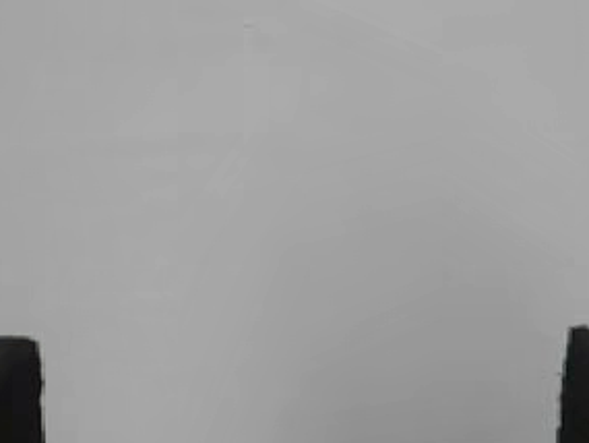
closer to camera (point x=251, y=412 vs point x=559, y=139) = point x=251, y=412
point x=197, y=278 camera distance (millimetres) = 395
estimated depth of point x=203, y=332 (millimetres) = 381
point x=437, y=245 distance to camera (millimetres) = 399
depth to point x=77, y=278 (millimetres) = 397
